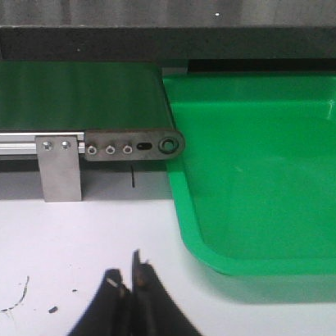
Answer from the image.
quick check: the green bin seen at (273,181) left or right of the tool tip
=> Right
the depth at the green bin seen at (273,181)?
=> About 38.9 cm
